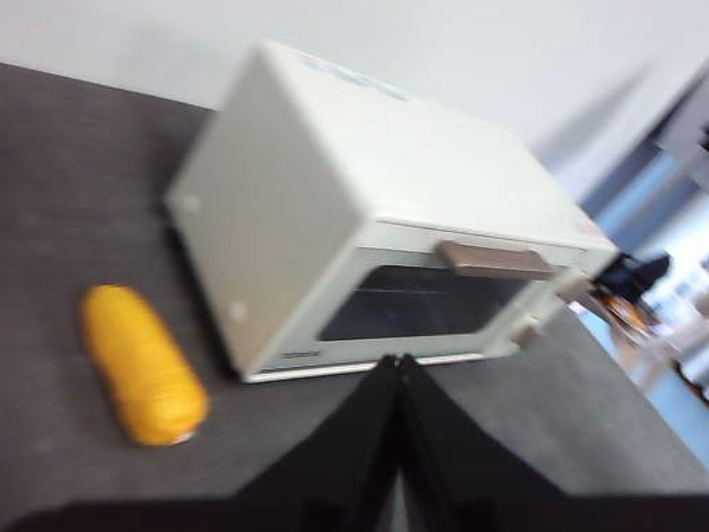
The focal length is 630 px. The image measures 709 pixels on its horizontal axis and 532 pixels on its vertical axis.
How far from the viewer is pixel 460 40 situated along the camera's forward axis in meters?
0.93

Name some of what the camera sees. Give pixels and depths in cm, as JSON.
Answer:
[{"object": "oven", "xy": [360, 234], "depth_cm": 40.8}]

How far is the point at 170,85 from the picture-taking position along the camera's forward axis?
757 mm

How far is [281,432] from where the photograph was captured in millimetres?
505

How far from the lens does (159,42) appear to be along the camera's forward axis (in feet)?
2.32

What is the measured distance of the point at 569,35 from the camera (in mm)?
1036

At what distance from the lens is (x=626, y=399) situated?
0.87 m

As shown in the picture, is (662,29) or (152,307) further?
(662,29)

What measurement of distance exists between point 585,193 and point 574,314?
2.166ft

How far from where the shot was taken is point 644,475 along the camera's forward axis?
75.0 centimetres

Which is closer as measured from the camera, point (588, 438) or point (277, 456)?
point (277, 456)

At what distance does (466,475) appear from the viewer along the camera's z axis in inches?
3.25

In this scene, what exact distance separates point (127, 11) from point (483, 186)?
1.358 ft

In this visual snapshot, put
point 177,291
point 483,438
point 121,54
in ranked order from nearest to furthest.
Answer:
1. point 483,438
2. point 177,291
3. point 121,54

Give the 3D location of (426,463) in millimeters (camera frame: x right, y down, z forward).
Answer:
(10, 27, 88)

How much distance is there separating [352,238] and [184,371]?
0.15 m

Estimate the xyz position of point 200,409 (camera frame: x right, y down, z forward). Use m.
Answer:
(-0.104, 0.097, 0.441)

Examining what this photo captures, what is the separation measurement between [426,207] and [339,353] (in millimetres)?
164
